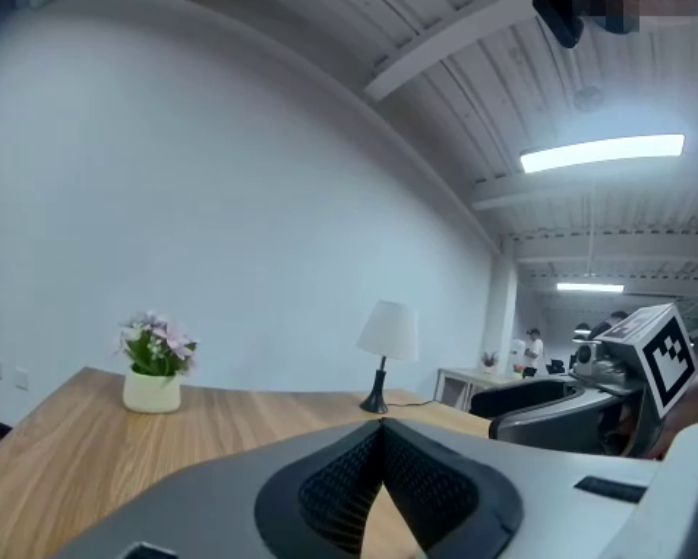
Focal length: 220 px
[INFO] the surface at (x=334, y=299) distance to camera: 140 cm
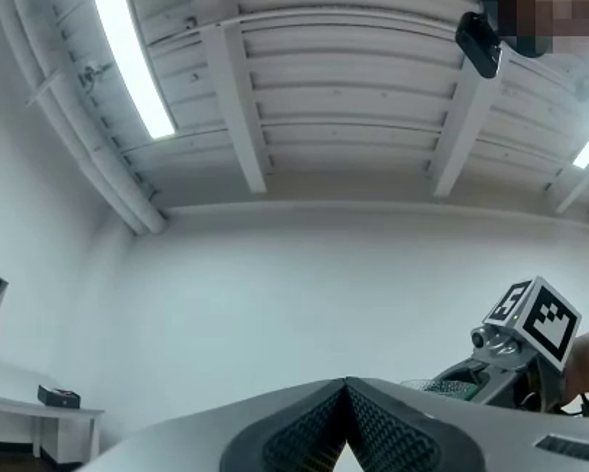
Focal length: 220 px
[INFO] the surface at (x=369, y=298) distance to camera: 140 cm
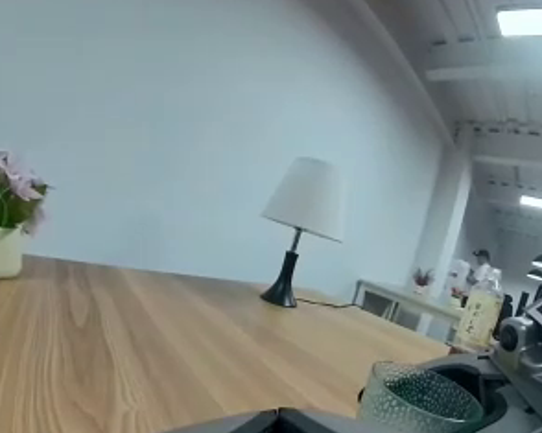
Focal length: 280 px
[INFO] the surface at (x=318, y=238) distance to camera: 179 cm
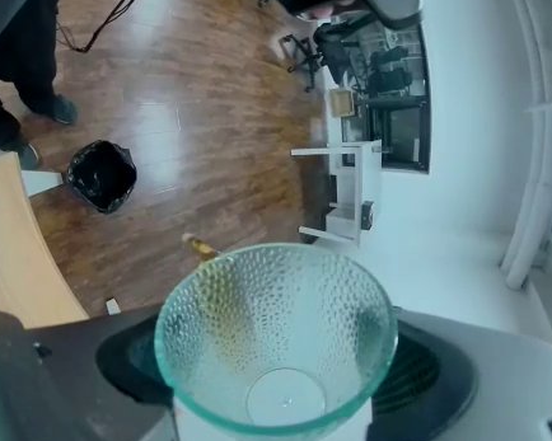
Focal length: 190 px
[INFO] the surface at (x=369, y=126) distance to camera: 242 cm
